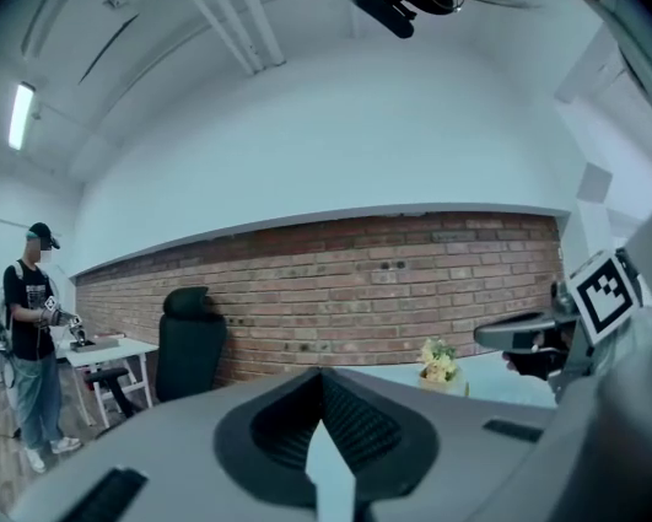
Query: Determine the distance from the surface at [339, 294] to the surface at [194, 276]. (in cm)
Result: About 87.3 cm.
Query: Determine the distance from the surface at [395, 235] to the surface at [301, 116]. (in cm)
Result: About 80.8 cm.
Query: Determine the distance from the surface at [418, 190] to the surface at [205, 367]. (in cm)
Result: About 122.1 cm.
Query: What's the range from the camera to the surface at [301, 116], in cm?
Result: About 87.4 cm.
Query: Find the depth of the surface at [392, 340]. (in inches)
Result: About 29.1 in.
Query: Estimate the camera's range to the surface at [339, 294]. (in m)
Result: About 0.815 m.
